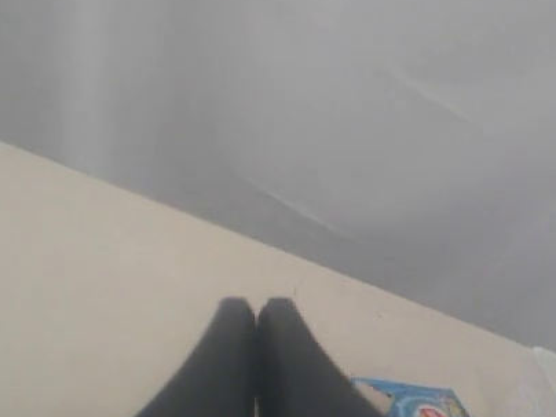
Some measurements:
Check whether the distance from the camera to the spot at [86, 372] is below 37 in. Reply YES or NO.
YES.
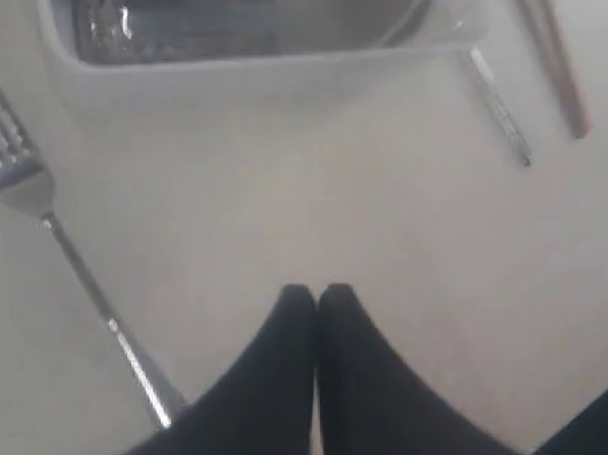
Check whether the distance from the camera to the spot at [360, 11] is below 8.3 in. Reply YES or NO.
NO.
